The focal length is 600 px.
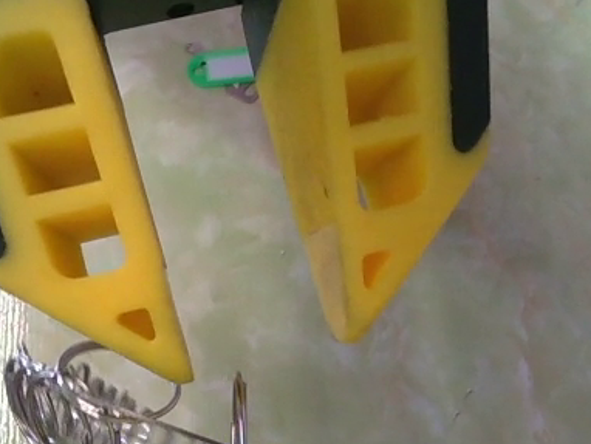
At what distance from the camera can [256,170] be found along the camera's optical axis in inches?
12.78

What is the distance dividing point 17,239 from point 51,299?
10 mm

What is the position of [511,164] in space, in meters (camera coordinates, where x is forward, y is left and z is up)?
(0.350, -0.119, 0.031)

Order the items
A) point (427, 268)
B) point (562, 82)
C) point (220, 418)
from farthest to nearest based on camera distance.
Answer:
1. point (562, 82)
2. point (427, 268)
3. point (220, 418)

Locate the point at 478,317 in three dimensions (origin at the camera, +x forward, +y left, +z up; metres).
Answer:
(0.312, -0.091, -0.048)

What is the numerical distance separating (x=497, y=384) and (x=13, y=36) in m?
0.280

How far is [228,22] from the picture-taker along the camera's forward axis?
1.181 feet

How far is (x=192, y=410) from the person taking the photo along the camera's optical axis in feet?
0.891

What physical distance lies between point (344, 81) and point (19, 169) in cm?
4.7

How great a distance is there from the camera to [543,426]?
0.968 ft

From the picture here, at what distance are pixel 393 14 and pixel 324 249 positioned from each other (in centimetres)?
3.9

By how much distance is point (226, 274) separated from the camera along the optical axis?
0.299 meters

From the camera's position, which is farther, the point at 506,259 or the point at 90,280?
the point at 506,259

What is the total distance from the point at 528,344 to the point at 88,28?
0.936 ft

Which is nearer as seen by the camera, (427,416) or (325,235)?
(325,235)

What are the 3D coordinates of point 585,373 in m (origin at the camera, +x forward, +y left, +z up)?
(0.309, -0.142, -0.075)

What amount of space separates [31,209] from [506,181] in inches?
12.02

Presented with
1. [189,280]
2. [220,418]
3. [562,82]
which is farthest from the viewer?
[562,82]

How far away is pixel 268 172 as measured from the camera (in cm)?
32.5

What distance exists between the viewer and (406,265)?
9.8 centimetres

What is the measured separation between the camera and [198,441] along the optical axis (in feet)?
0.874

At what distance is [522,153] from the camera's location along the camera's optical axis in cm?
35.4

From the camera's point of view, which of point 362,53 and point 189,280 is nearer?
point 362,53
